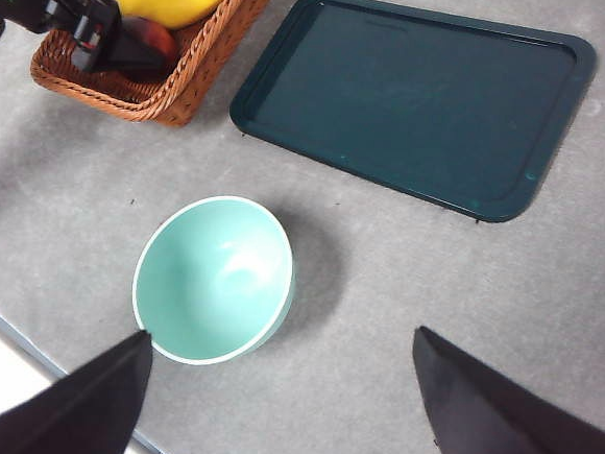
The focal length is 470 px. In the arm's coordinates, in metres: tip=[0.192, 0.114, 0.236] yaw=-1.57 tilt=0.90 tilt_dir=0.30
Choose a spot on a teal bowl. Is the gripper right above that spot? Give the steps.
Teal bowl: at (214, 279)
Where the gripper would land: (398, 422)
Offset right in the picture ~ -0.130 m
Offset up in the picture ~ 0.106 m
Picture right, in the arm's axes = (cos(yaw), sin(yaw)) = (cos(-1.57), sin(-1.57)) = (0.001, -1.000)
Picture up, in the arm's axes = (-sin(yaw), cos(yaw)) = (1.000, 0.001)
Move = offset right * picture right + offset up * picture up = -0.130 * (0.001, -1.000) + 0.106 * (1.000, 0.001) = (0.106, 0.130) m
New position = tip + move = (0.192, 0.114) + (0.106, 0.130) = (0.298, 0.244) m
Distance to move = sqrt(0.106**2 + 0.130**2) = 0.168 m
Lined up (within 0.02 m)? 0.168 >= 0.02, so no
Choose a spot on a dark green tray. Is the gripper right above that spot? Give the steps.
Dark green tray: at (410, 97)
Where the gripper would land: (398, 422)
Offset right in the picture ~ 0.038 m
Offset up in the picture ~ 0.245 m
Picture right, in the arm's axes = (cos(yaw), sin(yaw)) = (cos(-1.57), sin(-1.57)) = (0.001, -1.000)
Picture up, in the arm's axes = (-sin(yaw), cos(yaw)) = (1.000, 0.001)
Move = offset right * picture right + offset up * picture up = 0.038 * (0.001, -1.000) + 0.245 * (1.000, 0.001) = (0.245, -0.038) m
New position = tip + move = (0.192, 0.114) + (0.245, -0.038) = (0.437, 0.076) m
Distance to move = sqrt(0.245**2 + (-0.038)**2) = 0.248 m
Lined up (within 0.02 m)? 0.248 >= 0.02, so no
